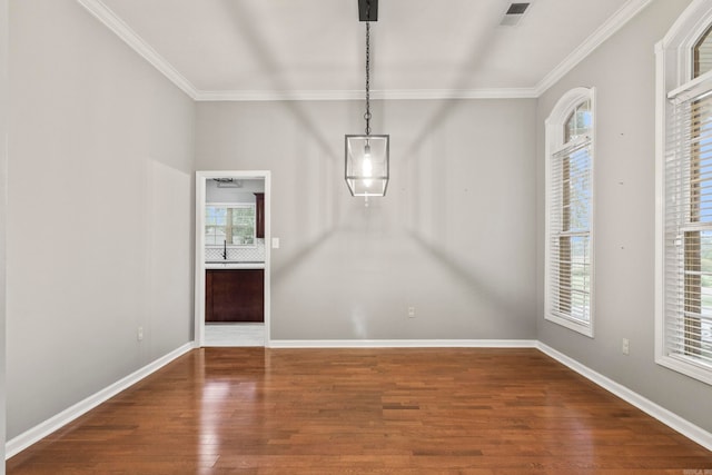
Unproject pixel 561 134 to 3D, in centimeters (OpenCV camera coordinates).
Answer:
(226, -114, 449)

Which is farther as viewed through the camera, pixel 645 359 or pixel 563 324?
pixel 563 324

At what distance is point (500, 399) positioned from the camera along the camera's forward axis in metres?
3.21

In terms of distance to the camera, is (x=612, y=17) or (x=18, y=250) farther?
(x=612, y=17)

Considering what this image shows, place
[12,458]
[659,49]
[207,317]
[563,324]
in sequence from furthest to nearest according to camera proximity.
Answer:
1. [207,317]
2. [563,324]
3. [659,49]
4. [12,458]

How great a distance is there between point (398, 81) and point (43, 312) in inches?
152

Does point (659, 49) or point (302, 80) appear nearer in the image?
point (659, 49)

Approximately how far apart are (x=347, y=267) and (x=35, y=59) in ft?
11.0

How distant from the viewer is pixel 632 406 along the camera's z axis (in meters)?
3.06

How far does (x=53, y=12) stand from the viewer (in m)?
2.69

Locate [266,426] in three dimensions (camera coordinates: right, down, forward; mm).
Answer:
(-602, 1271, 2746)

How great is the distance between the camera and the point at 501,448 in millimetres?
2447

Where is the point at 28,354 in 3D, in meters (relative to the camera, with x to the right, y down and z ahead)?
(-1.99, 0.71, 2.49)

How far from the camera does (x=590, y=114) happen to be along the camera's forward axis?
3869 millimetres

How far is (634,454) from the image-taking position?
238 cm

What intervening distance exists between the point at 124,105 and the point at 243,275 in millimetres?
3150

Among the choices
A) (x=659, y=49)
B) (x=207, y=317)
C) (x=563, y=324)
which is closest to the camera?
(x=659, y=49)

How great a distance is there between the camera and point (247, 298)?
20.2 feet

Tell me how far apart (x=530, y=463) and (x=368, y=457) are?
2.96 ft

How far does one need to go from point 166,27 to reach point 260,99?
1556mm

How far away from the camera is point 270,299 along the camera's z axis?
4.89 meters

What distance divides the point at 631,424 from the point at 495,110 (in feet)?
11.5

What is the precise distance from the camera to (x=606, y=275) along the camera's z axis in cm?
349
